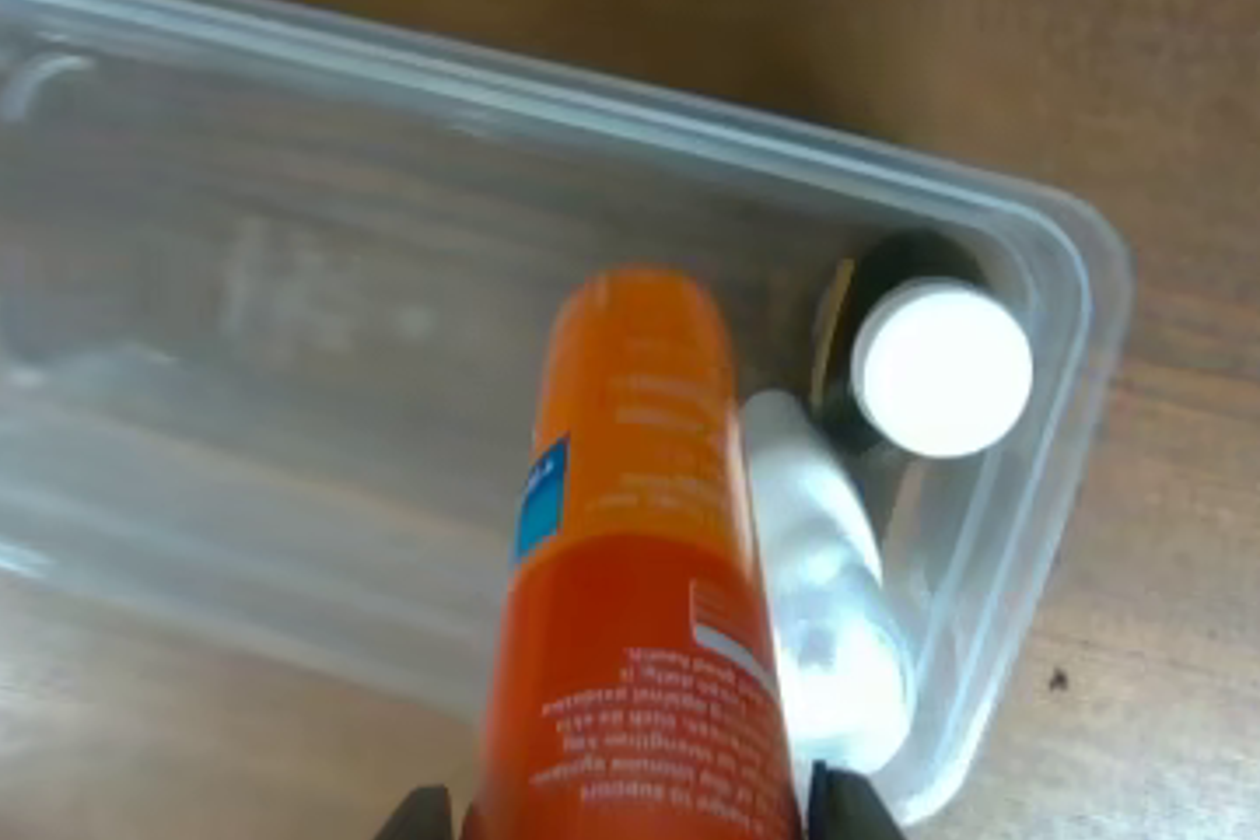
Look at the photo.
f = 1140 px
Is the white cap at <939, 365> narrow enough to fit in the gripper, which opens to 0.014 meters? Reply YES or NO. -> NO.
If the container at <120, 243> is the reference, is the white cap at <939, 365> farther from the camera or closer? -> Closer.
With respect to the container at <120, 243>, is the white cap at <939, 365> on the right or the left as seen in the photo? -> Right.
